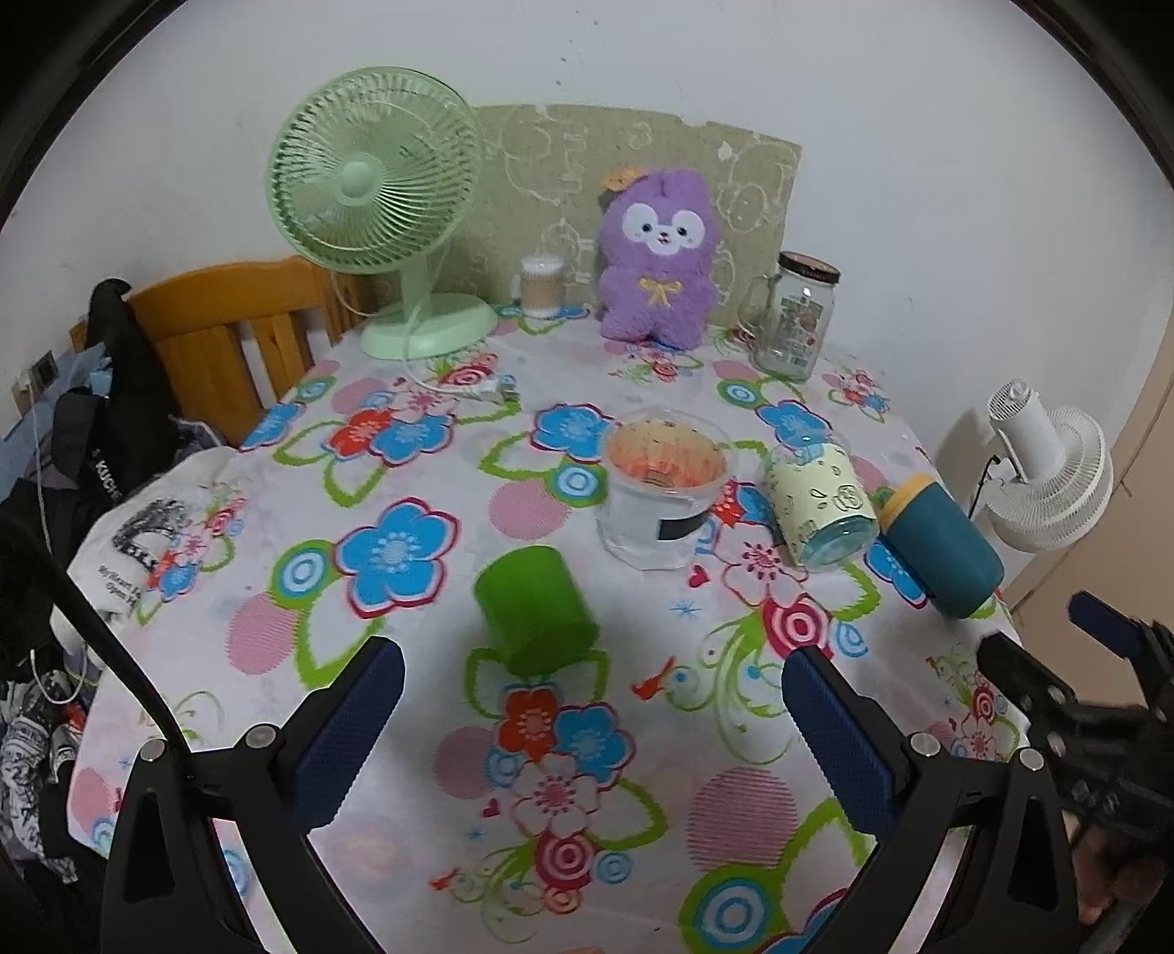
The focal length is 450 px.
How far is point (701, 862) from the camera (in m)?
0.158
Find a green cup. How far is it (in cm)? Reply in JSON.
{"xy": [536, 613], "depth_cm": 19.9}
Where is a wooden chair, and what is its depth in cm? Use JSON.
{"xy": [228, 331], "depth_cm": 55.0}
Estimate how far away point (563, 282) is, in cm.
52.8
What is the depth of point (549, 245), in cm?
51.5
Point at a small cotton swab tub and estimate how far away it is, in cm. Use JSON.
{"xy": [544, 287], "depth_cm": 51.5}
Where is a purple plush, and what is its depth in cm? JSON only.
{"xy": [657, 257], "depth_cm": 43.5}
